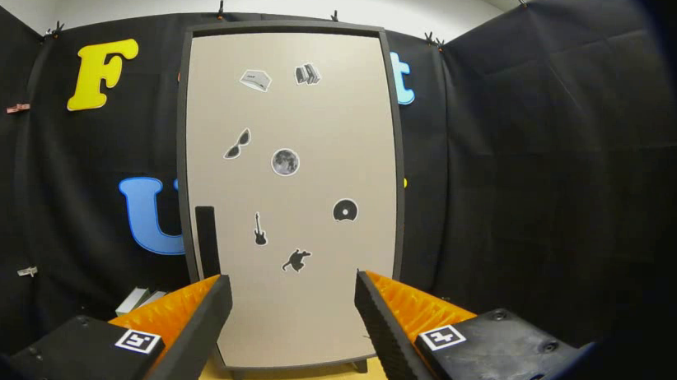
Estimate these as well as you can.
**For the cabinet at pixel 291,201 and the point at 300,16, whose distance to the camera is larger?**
point at 300,16

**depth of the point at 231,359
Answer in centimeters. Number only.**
40.9

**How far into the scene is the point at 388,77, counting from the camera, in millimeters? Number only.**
427

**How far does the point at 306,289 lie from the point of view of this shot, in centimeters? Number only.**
42.9

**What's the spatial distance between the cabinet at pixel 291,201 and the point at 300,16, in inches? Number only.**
39.3

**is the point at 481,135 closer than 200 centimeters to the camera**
yes

